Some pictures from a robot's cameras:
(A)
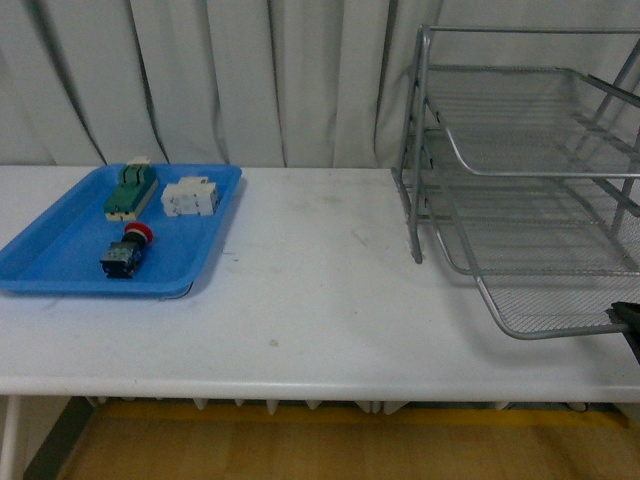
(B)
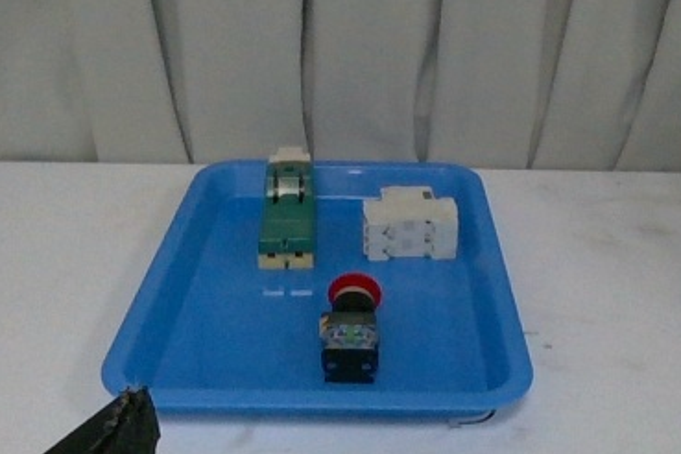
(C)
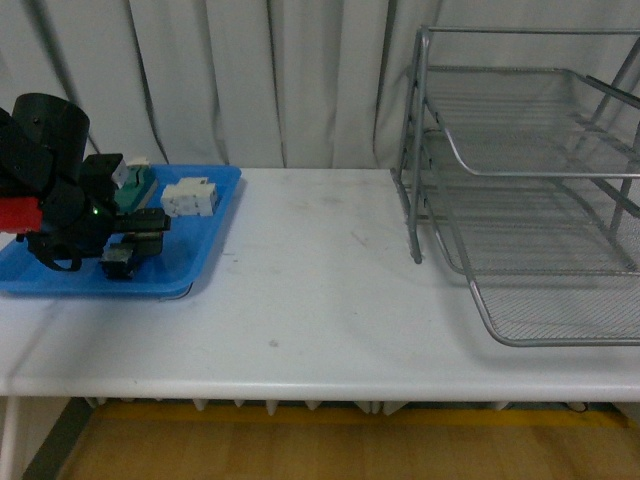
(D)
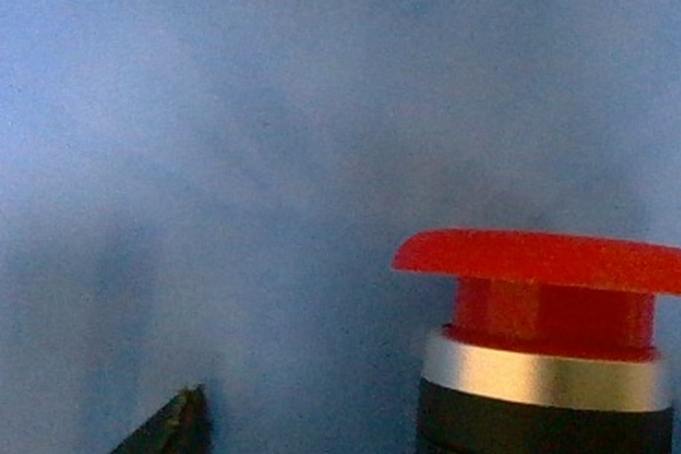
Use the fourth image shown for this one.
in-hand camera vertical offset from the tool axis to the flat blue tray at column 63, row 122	3 centimetres up
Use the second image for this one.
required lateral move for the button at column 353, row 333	left
